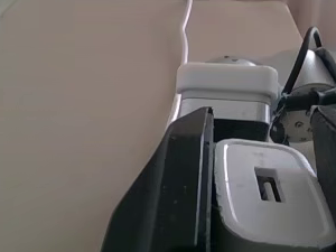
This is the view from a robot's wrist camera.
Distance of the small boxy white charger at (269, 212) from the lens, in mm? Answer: 77
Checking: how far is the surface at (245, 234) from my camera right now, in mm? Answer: 72
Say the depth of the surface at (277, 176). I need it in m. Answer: 0.087
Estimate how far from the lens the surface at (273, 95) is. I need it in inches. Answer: 7.3
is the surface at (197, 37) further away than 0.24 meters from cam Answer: Yes
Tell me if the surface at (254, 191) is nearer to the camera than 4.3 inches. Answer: Yes
